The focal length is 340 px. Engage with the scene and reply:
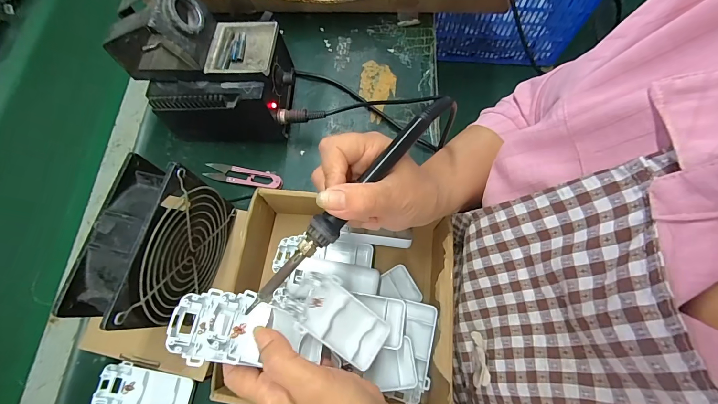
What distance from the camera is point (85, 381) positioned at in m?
0.337

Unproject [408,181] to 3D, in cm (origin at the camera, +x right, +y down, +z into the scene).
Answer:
(3.7, -1.6, 25.4)

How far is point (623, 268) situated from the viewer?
19.3 cm

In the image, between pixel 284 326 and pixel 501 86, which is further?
pixel 501 86

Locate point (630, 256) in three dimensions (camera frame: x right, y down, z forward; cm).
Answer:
(15.0, 3.0, 19.1)

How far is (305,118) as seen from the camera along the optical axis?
1.341 ft

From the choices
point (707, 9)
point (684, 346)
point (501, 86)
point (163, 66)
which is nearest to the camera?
point (684, 346)

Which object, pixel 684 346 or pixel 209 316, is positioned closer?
pixel 684 346

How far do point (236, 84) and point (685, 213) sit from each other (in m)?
0.375

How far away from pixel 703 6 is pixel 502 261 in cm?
18.8

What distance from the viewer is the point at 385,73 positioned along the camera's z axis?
47.8 centimetres

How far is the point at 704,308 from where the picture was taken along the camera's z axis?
17.2cm

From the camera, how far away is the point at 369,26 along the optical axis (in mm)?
507

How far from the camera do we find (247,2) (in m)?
0.481

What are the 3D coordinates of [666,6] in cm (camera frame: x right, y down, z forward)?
(18.3, -11.6, 20.6)

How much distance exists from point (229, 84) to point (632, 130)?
35.4 cm

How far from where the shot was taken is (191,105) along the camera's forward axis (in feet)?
1.220

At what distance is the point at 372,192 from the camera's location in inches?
8.82

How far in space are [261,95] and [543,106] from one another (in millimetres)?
280

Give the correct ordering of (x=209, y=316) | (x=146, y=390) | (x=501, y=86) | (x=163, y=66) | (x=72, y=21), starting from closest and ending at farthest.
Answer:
(x=209, y=316) → (x=146, y=390) → (x=163, y=66) → (x=72, y=21) → (x=501, y=86)

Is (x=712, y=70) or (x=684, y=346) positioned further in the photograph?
(x=712, y=70)

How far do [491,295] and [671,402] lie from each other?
4.73 inches

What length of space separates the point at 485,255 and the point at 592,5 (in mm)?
1287
